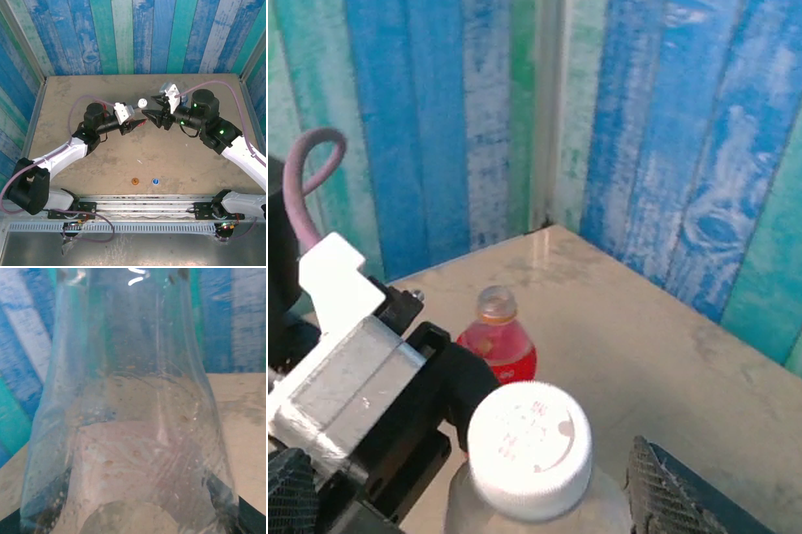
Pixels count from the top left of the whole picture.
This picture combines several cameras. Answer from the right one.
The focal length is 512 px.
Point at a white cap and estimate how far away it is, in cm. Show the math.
Pixel: (528, 447)
Opposite edges: (530, 382), (530, 521)
Span in pixels = 521 - 382 = 139 px
Actual span: about 3.3 cm
Depth = focal length * actual span / span in pixels = 512 * 3.3 / 139 = 12.2 cm
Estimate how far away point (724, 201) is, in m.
0.627
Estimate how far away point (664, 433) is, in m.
0.538
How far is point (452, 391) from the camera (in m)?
0.213
